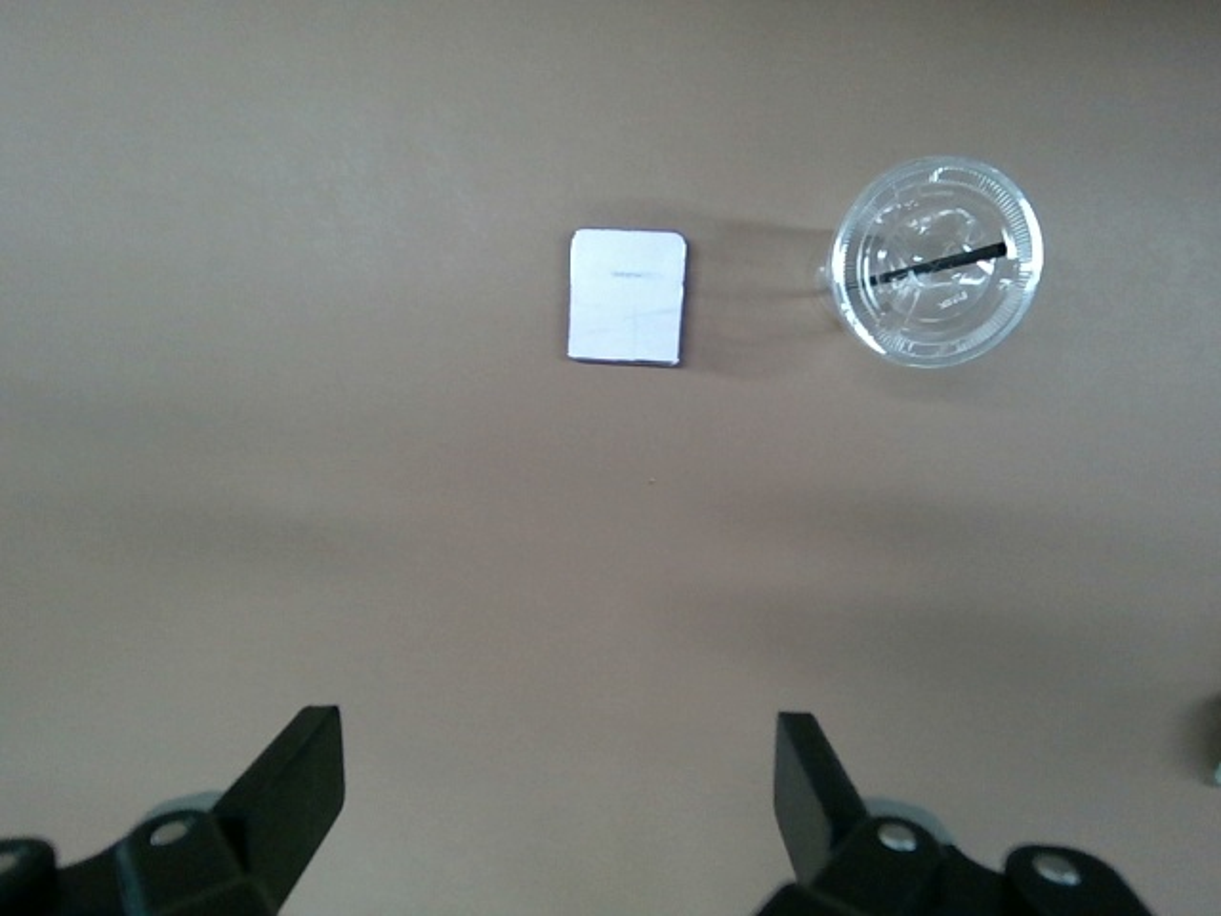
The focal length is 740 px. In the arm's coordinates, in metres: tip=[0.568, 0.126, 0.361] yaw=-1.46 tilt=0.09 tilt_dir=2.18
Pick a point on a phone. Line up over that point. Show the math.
Phone: pixel (626, 296)
Going straight down, the gripper lands at: (635, 462)
Offset right in the image ≈ -0.005 m
Offset up in the image ≈ 0.115 m
Image right, in the arm's axes = (cos(yaw), sin(yaw)) = (cos(-1.46), sin(-1.46)) = (0.111, -0.994)
Image up, in the arm's axes = (-sin(yaw), cos(yaw)) = (0.994, 0.111)
Move = offset right × image right + offset up × image up = -0.005 × (0.111, -0.994) + 0.115 × (0.994, 0.111) = (0.114, 0.018) m
Goal = tip + move = (0.568, 0.126) + (0.114, 0.018) = (0.682, 0.144) m
Length of the move = √(0.114² + 0.018²) = 0.115 m
Lined up before moving (within 0.02 m)? 0.115 ≥ 0.02, so no
